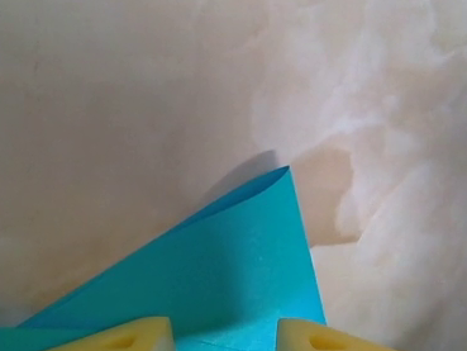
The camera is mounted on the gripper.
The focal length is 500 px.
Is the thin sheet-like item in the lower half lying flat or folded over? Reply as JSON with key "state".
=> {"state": "folded over"}
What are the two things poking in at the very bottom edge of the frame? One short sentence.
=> They look like the tips of the gripper's fingers.
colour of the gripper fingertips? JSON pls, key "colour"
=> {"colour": "yellow"}
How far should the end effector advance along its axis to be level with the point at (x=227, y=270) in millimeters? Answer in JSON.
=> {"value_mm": 8}
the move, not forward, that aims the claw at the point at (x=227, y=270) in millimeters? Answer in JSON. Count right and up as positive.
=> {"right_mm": 1, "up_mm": 10}
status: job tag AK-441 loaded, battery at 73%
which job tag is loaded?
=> Job tag AK-441
